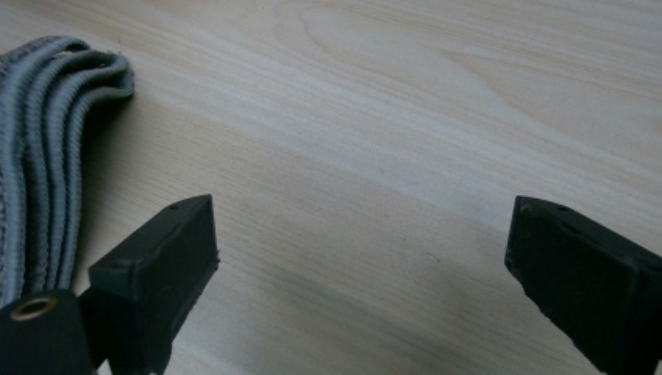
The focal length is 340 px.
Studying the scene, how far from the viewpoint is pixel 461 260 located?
0.118 metres

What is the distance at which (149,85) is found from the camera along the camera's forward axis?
155mm

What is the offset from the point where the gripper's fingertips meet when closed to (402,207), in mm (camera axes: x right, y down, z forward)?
(18, 1, 14)

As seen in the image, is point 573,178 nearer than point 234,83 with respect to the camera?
Yes

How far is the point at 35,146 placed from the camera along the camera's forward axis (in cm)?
11.4

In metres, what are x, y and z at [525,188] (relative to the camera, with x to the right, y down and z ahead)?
(0.073, 0.000, 0.126)

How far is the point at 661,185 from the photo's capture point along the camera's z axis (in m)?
0.123

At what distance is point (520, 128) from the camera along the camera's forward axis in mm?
135

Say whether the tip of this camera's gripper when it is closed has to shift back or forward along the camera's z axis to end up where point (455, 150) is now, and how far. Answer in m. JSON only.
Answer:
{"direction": "forward", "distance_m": 0.021}

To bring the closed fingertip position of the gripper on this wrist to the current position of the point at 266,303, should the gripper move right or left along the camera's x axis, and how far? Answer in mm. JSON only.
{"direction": "left", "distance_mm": 31}

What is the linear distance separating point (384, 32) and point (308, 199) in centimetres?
8.8

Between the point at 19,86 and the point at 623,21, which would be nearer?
the point at 19,86

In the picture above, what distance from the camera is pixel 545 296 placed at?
0.079 m

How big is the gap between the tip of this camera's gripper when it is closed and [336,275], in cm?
2.6

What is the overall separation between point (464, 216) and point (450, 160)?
0.023 metres

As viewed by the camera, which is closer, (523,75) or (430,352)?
(430,352)

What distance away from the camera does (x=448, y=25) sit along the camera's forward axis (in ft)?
0.511

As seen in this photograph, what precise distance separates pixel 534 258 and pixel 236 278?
93 millimetres

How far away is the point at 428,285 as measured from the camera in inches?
4.58

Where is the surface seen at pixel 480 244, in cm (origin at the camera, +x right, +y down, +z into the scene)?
(5.3, 2.0, 12.0)

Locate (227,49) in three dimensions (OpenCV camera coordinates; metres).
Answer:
(-0.049, -0.065, 0.159)

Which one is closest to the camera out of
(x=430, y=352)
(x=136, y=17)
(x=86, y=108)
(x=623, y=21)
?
(x=430, y=352)

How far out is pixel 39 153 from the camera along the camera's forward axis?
0.115 m

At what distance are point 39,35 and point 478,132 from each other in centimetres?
21.7

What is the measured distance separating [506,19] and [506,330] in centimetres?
13.4

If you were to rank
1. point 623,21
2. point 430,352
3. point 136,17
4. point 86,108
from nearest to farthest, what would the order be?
point 430,352
point 86,108
point 623,21
point 136,17

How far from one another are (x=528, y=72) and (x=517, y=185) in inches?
2.10
